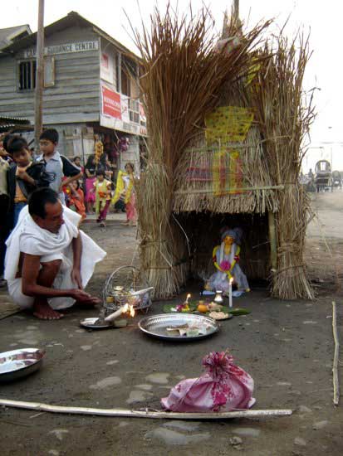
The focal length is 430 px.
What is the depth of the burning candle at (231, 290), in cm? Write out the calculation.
Endpoints: (230, 276), (230, 307)
True size: about 26.6 cm
Apparent size = 307 - 276 = 31 px
Distance = focal length * true size / apparent size = 430 * 26.6 / 31 = 369.0 cm
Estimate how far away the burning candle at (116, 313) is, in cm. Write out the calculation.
Endpoints: (104, 320), (128, 305)
True size: about 20.3 cm
Apparent size = sqrt((128 - 104)^2 + (320 - 305)^2) = 28 px
Distance = focal length * true size / apparent size = 430 * 20.3 / 28 = 311.8 cm
